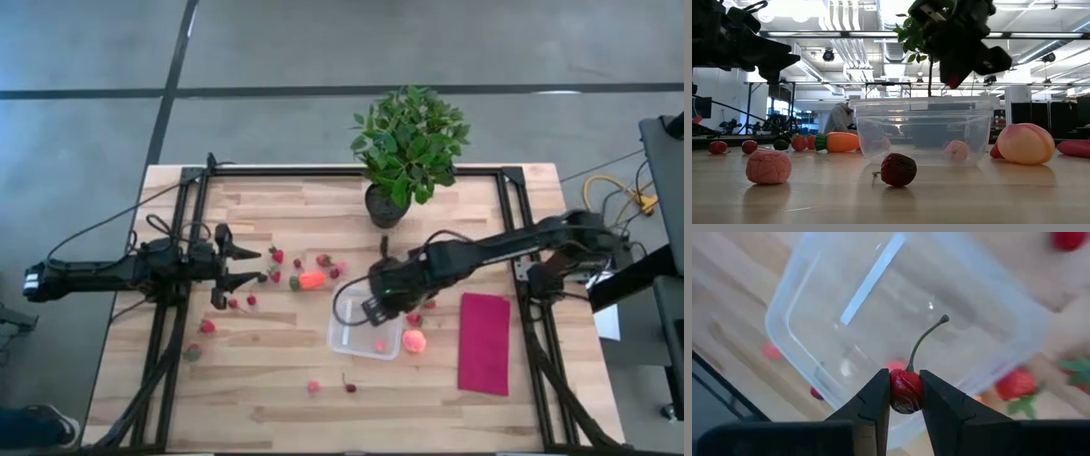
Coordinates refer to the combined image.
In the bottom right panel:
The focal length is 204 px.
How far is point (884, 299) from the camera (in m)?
0.211
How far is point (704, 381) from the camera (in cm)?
38.4
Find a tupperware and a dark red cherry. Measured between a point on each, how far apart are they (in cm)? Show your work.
Tupperware: pixel (903, 313), depth ~ 20.8 cm
Dark red cherry: pixel (906, 391), depth ~ 9.4 cm
Difference in the image plane ~ 5.4 cm
Depth difference = 20.8 - 9.4 = 11.4 cm
Straight-line distance = sqrt(difference in the image plane**2 + depth difference**2) = sqrt(5.4**2 + 11.4**2) = 12.6 cm
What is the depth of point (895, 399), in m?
0.096
